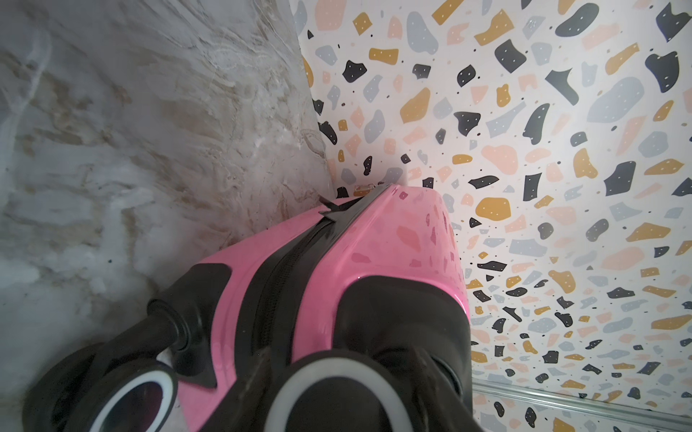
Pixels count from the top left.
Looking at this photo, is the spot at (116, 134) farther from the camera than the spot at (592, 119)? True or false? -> false
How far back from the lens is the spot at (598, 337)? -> 56.2 cm
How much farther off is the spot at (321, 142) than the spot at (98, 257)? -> 31.0 cm
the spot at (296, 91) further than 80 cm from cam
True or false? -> false
